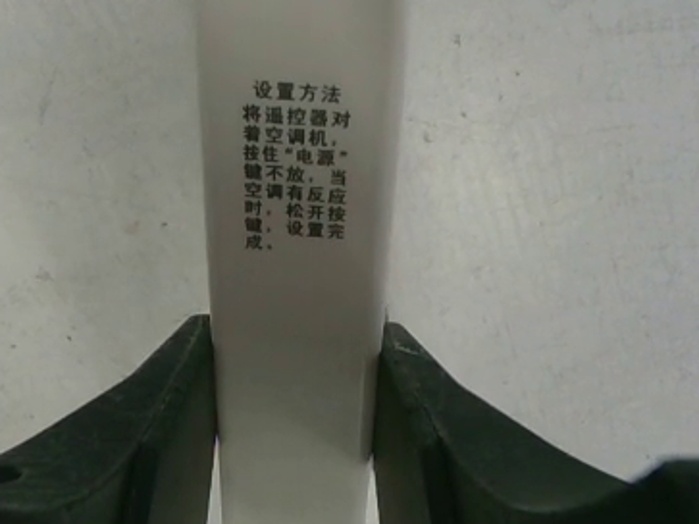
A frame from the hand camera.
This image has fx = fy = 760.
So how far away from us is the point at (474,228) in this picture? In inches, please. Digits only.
7.5
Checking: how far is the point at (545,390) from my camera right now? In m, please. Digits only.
0.225
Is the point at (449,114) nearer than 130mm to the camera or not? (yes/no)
No.
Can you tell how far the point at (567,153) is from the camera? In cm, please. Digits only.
18.2
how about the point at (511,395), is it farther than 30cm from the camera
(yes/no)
No.
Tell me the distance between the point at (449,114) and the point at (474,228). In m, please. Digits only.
0.032
